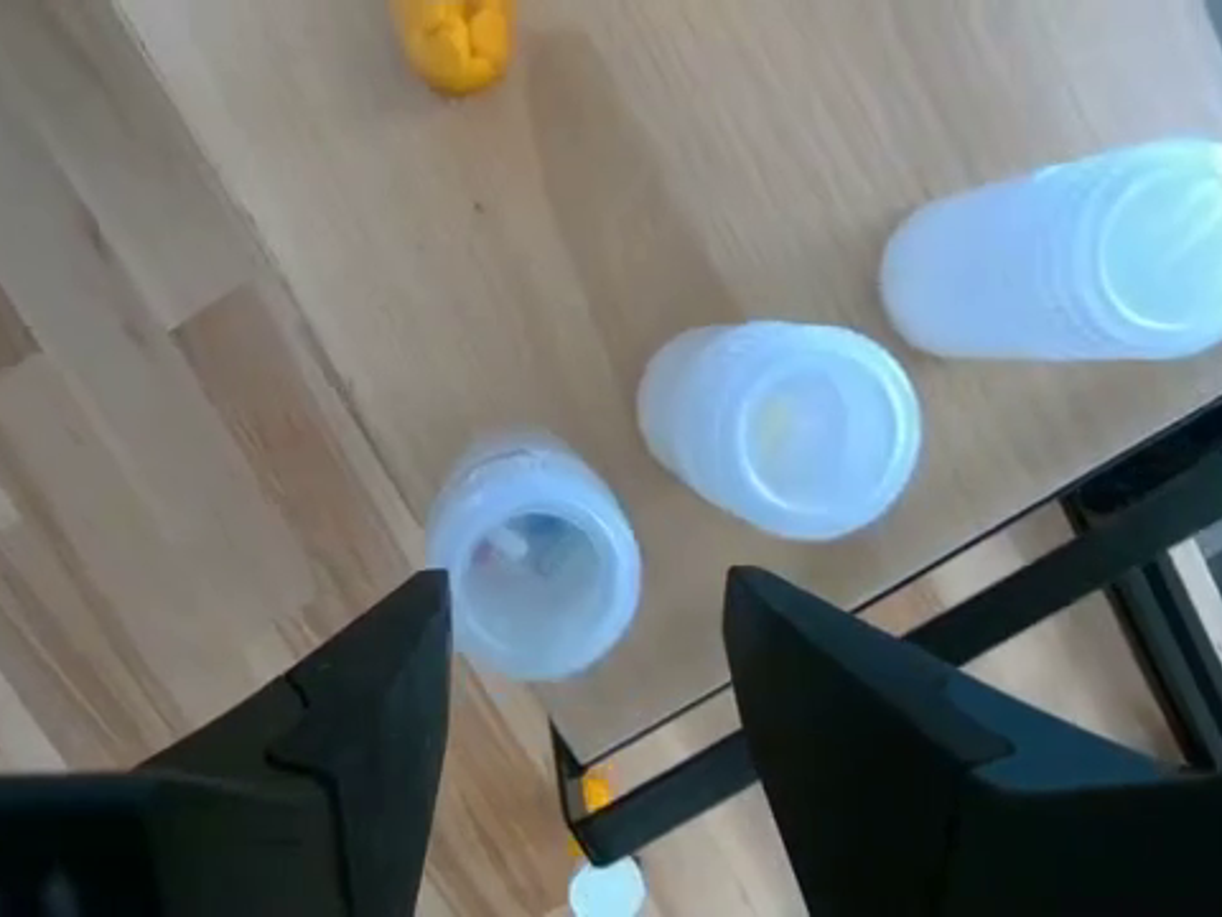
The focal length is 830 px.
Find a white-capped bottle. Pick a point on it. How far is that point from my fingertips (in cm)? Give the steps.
Where the fingertips would meet: pixel (601, 599), depth ≈ 10.9 cm
White-capped bottle: pixel (1103, 258), depth ≈ 11.8 cm
Forward = object depth - fingertip depth = 11.8 - 10.9 = 0.9 cm
Right of the fingertips ≈ 7.4 cm
Down from the fingertips ≈ -4.8 cm
Total distance = sqrt(forward^2 + right^2 + down^2) = sqrt(0.9^2 + 7.4^2 + (-4.8)^2) = 8.9 cm
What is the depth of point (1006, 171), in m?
0.174
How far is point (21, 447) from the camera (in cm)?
32.0
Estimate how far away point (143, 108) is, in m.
0.306
